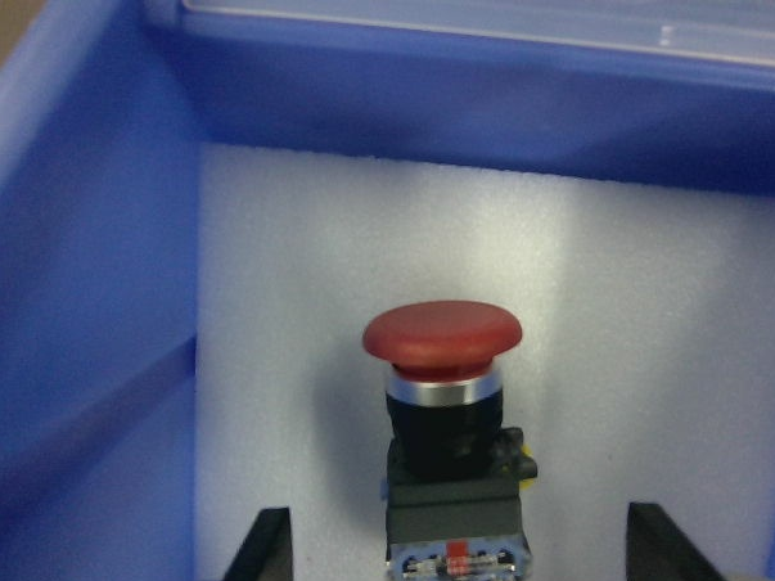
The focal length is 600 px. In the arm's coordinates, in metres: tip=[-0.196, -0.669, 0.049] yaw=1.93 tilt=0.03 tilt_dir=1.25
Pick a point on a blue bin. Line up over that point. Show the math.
Blue bin: pixel (115, 89)
Spot straight below the gripper: (456, 523)
Error right in the picture: about -0.067 m
Error up in the picture: about 0.105 m
Picture right, in the arm's axes = (cos(yaw), sin(yaw)) = (cos(1.93), sin(1.93)) = (-0.352, 0.936)
Picture up, in the arm's axes = (-sin(yaw), cos(yaw)) = (-0.936, -0.352)
Move = error right * picture right + error up * picture up = -0.067 * (-0.352, 0.936) + 0.105 * (-0.936, -0.352) = (-0.075, -0.100) m
New position = tip + move = (-0.196, -0.669) + (-0.075, -0.100) = (-0.271, -0.769) m
Distance to move = sqrt((-0.075)^2 + (-0.100)^2) = 0.125 m
Lined up before moving (within 0.02 m)? 0.125 >= 0.02, so no
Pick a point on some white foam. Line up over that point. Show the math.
White foam: pixel (665, 305)
Spot straight below the gripper: (456, 523)
Error right in the picture: about 0.062 m
Error up in the picture: about 0.055 m
Picture right, in the arm's axes = (cos(yaw), sin(yaw)) = (cos(1.93), sin(1.93)) = (-0.352, 0.936)
Picture up, in the arm's axes = (-sin(yaw), cos(yaw)) = (-0.936, -0.352)
Move = error right * picture right + error up * picture up = 0.062 * (-0.352, 0.936) + 0.055 * (-0.936, -0.352) = (-0.073, 0.039) m
New position = tip + move = (-0.196, -0.669) + (-0.073, 0.039) = (-0.269, -0.630) m
Distance to move = sqrt((-0.073)^2 + 0.039^2) = 0.083 m
Lined up before moving (within 0.02 m)? 0.083 >= 0.02, so no
